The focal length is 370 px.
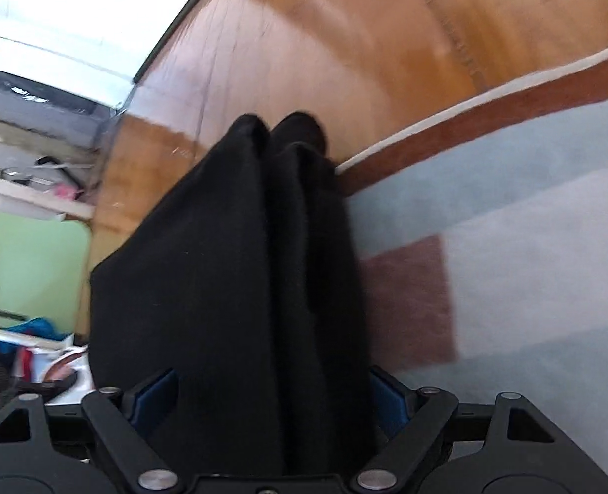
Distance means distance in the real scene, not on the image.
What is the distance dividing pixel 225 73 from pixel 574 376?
516 mm

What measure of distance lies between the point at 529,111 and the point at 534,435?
132 mm

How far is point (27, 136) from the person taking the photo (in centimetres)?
206.0

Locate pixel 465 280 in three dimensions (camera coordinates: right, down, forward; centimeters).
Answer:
(6.6, 1.2, 13.9)

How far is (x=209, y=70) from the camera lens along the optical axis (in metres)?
0.55

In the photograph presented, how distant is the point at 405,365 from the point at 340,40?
255mm

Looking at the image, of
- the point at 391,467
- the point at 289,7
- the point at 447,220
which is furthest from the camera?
the point at 289,7

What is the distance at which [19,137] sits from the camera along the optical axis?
6.627ft

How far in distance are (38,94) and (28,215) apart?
5.264ft

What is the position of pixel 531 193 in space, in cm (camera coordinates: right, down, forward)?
(9.1, -2.4, 12.6)

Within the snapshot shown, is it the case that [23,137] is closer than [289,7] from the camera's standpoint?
No

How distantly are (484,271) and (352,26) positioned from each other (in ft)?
0.77

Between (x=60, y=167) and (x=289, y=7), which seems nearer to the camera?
(x=289, y=7)

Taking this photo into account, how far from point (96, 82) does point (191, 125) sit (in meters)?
1.50

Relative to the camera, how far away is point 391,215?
17.8 centimetres

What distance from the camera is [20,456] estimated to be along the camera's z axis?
0.05 meters

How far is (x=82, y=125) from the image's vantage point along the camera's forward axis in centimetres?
227.8

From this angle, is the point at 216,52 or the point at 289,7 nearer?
the point at 289,7

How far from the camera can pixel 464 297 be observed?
0.14 m

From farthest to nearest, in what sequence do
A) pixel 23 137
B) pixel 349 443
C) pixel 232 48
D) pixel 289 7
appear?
pixel 23 137 → pixel 232 48 → pixel 289 7 → pixel 349 443

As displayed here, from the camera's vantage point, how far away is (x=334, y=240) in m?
0.17

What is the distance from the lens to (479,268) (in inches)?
5.34

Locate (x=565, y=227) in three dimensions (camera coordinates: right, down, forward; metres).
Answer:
(0.098, -0.011, 0.112)
